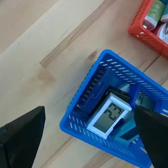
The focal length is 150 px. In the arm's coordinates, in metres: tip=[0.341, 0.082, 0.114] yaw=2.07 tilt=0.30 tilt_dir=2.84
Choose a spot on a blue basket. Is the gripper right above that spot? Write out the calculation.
Blue basket: pixel (87, 100)
Going straight down, the gripper lands at: (65, 86)
Offset right in the picture ≈ 0.020 m
Offset up in the picture ≈ -0.011 m
Picture right, in the arm's axes = (cos(yaw), sin(yaw)) = (cos(2.07), sin(2.07)) = (-0.479, 0.878)
Picture up, in the arm's axes = (-sin(yaw), cos(yaw)) = (-0.878, -0.479)
Move = offset right × picture right + offset up × picture up = 0.020 × (-0.479, 0.878) + (-0.011) × (-0.878, -0.479) = (0.000, 0.023) m
Goal = tip + move = (0.341, 0.082) + (0.000, 0.023) = (0.341, 0.105) m
Length of the move = √(0.000² + 0.023²) = 0.023 m
Lined up (within 0.02 m)? 0.023 ≥ 0.02, so no
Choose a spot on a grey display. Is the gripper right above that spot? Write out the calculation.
Grey display: pixel (109, 114)
Going straight down, the gripper lands at: (65, 86)
Offset right in the picture ≈ 0.056 m
Offset up in the picture ≈ -0.036 m
Picture right, in the arm's axes = (cos(yaw), sin(yaw)) = (cos(2.07), sin(2.07)) = (-0.479, 0.878)
Picture up, in the arm's axes = (-sin(yaw), cos(yaw)) = (-0.878, -0.479)
Move = offset right × picture right + offset up × picture up = 0.056 × (-0.479, 0.878) + (-0.036) × (-0.878, -0.479) = (0.005, 0.066) m
Goal = tip + move = (0.341, 0.082) + (0.005, 0.066) = (0.346, 0.148) m
Length of the move = √(0.005² + 0.066²) = 0.066 m
Lined up (within 0.02 m)? 0.066 ≥ 0.02, so no
